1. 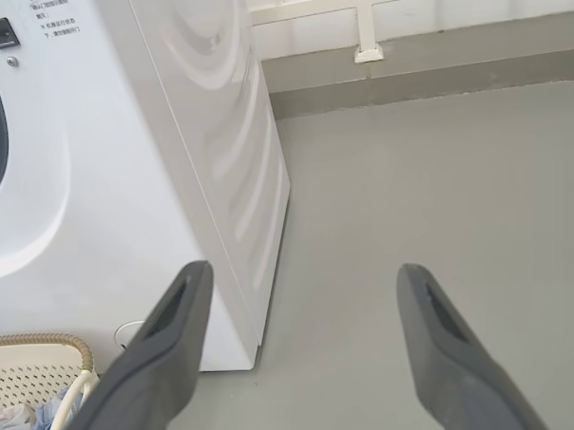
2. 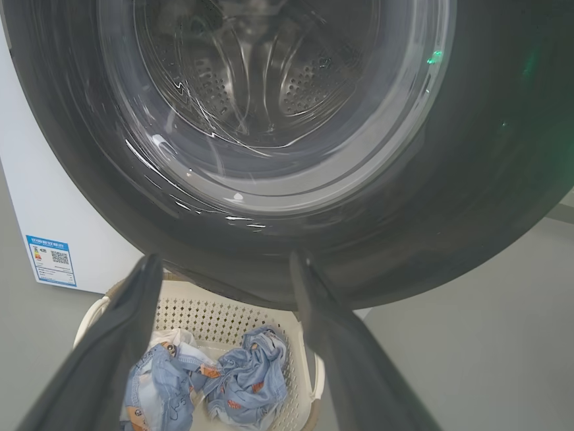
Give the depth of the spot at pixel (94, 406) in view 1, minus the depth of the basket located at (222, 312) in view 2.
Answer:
-18.1 inches
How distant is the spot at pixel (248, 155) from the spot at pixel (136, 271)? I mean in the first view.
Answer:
9.1 inches
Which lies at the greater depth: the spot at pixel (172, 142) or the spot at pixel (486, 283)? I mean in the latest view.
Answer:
the spot at pixel (486, 283)
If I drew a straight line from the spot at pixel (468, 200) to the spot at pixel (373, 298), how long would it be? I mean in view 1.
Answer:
10.0 inches
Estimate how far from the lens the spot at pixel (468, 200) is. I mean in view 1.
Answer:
30.5 inches
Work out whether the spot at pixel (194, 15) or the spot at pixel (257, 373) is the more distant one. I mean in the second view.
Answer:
the spot at pixel (257, 373)
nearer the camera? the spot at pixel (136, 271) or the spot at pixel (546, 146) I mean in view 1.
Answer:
the spot at pixel (136, 271)
